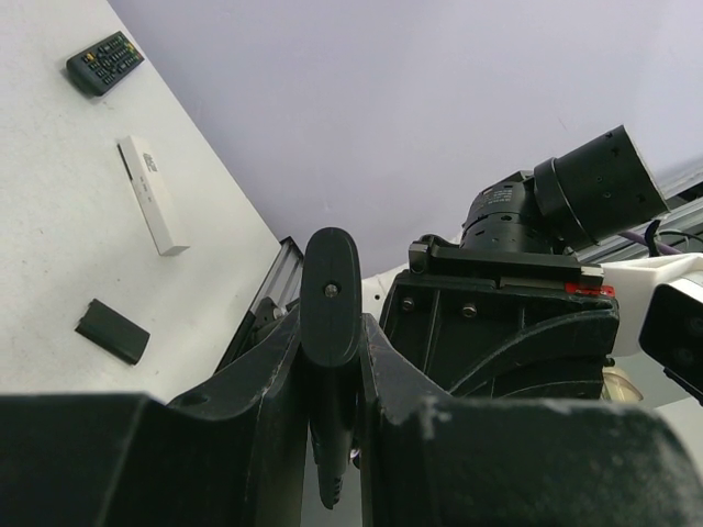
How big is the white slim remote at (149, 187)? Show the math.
Physical size ≈ 15.4 cm
Edge pixels: (127, 136), (177, 252)
Size in the image = √((177 − 127)² + (252 − 136)²) = 126 px
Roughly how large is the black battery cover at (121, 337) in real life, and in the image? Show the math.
Physical size ≈ 6.0 cm
Edge pixels: (85, 314), (142, 351)
Size in the image = √((142 − 85)² + (351 − 314)²) = 68 px
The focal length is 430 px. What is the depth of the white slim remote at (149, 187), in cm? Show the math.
Distance from the camera = focal length × physical size ÷ size in the image = 430 × 15.4 ÷ 126 = 52.6 cm
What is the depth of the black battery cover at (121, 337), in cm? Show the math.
Distance from the camera = focal length × physical size ÷ size in the image = 430 × 6.0 ÷ 68 = 37.9 cm
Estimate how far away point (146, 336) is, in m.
0.420
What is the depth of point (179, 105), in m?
0.703
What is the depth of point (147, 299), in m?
0.455
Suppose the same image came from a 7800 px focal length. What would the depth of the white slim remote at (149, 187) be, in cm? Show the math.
Distance from the camera = focal length × physical size ÷ size in the image = 7800 × 15.4 ÷ 126 = 953.3 cm
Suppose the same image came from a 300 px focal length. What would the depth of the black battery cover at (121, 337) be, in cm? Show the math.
Distance from the camera = focal length × physical size ÷ size in the image = 300 × 6.0 ÷ 68 = 26.5 cm
